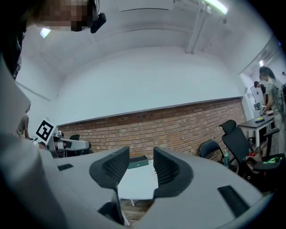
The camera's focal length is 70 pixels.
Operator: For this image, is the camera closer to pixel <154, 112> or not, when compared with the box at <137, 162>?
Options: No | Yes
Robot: No
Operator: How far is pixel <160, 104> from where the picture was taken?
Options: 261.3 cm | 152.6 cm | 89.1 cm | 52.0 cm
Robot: 89.1 cm
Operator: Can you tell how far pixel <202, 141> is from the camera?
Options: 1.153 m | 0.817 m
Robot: 0.817 m
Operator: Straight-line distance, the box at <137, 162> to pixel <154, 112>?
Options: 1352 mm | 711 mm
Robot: 711 mm
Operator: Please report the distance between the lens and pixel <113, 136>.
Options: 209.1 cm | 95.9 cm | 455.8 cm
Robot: 95.9 cm
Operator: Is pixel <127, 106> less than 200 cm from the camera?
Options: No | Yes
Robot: Yes
